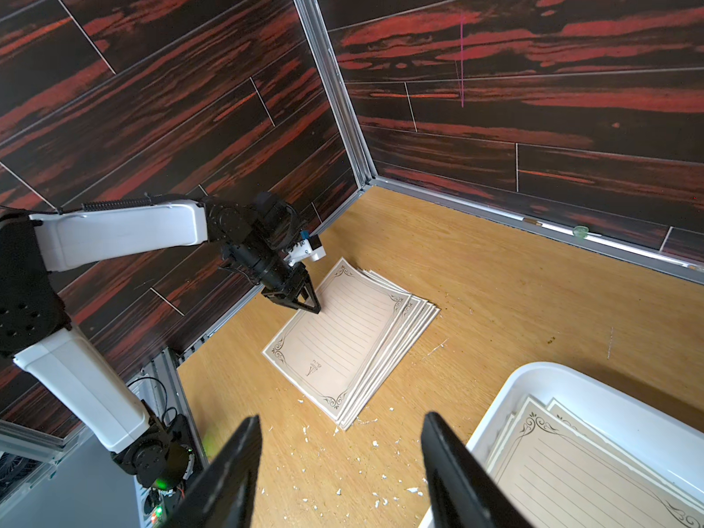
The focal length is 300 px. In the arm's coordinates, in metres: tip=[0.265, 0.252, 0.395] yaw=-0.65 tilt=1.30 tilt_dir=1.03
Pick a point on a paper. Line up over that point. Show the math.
Paper: at (567, 482)
Spot straight below the gripper: below the picture
Error right in the picture ≈ 0.142 m
Error up in the picture ≈ 0.054 m
Picture right, in the arm's axes = (cos(yaw), sin(yaw)) = (cos(-0.65), sin(-0.65)) = (0.796, -0.605)
Picture up, in the arm's axes = (-sin(yaw), cos(yaw)) = (0.605, 0.796)
Move = error right · picture right + error up · picture up = 0.142 · (0.796, -0.605) + 0.054 · (0.605, 0.796) = (0.146, -0.043) m
Target = tip + move = (0.265, 0.252) + (0.146, -0.043) = (0.411, 0.209) m
Length of the move = √(0.146² + (-0.043)²) = 0.152 m
Lined up before moving (within 0.02 m)? 0.152 ≥ 0.02, so no
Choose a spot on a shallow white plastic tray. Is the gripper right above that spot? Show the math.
Shallow white plastic tray: at (561, 382)
Spot straight below the gripper: below the picture
Error right in the picture ≈ 0.172 m
Error up in the picture ≈ 0.139 m
Picture right, in the arm's axes = (cos(yaw), sin(yaw)) = (cos(-0.65), sin(-0.65)) = (0.796, -0.605)
Picture up, in the arm's axes = (-sin(yaw), cos(yaw)) = (0.605, 0.796)
Move = error right · picture right + error up · picture up = 0.172 · (0.796, -0.605) + 0.139 · (0.605, 0.796) = (0.221, 0.007) m
Target = tip + move = (0.265, 0.252) + (0.221, 0.007) = (0.486, 0.259) m
Length of the move = √(0.221² + 0.007²) = 0.221 m
Lined up (within 0.02 m)? 0.221 ≥ 0.02, so no
